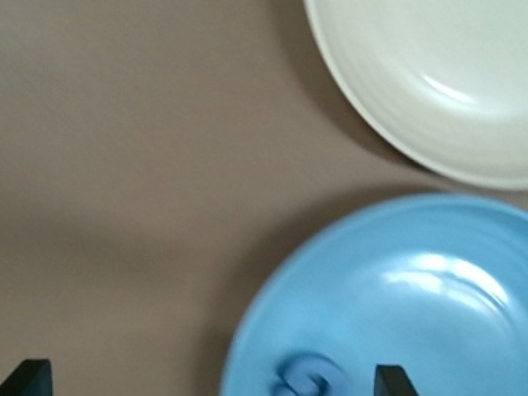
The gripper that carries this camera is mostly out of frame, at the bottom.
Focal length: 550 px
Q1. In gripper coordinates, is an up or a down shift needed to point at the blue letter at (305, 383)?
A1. Down.

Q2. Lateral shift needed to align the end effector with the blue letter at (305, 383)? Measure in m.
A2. Right by 0.037 metres.

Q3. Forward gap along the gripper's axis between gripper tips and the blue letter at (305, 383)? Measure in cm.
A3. 9.0 centimetres.

